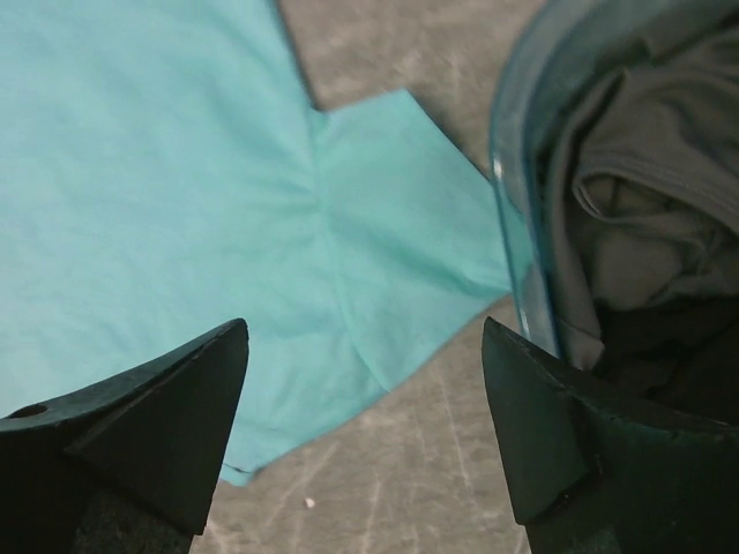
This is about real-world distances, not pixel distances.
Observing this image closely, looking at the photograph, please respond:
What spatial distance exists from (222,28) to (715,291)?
32.0 centimetres

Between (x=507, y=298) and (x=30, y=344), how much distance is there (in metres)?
0.373

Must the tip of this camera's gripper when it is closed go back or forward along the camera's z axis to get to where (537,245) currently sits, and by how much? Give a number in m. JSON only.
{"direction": "forward", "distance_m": 0.046}

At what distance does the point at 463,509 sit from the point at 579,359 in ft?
0.505

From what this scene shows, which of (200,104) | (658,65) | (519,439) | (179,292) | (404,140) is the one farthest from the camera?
(179,292)

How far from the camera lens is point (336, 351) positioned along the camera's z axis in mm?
307

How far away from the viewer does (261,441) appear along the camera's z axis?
12.94 inches

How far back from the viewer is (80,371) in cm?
35.6

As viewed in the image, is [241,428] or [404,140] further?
[241,428]

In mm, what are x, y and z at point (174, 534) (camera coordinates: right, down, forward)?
(-44, 56, 97)

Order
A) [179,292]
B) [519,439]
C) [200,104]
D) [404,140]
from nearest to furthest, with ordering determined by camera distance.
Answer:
[519,439]
[404,140]
[200,104]
[179,292]

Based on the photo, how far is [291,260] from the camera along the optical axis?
30.6 cm

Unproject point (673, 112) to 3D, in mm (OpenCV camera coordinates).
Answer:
(125, -69, 191)

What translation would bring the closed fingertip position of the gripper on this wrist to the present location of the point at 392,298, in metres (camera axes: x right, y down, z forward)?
(0.014, -0.003, 0.145)

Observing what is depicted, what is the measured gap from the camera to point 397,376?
0.985ft

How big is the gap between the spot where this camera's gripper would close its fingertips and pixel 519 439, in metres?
0.060

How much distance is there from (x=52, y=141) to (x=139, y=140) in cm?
7.5

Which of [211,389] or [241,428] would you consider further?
[241,428]

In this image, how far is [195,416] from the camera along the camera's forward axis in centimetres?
10.7

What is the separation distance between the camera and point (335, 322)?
305 millimetres

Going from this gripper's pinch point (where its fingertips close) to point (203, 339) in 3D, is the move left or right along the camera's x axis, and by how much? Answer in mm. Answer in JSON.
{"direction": "left", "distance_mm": 41}

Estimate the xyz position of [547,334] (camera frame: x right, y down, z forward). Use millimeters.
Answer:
(74, 26, 198)

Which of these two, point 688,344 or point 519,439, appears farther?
point 688,344

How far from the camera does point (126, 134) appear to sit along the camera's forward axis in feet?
1.051

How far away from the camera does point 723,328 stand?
20.4 centimetres

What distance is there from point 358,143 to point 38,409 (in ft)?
0.783

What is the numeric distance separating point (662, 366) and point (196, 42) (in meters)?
0.334
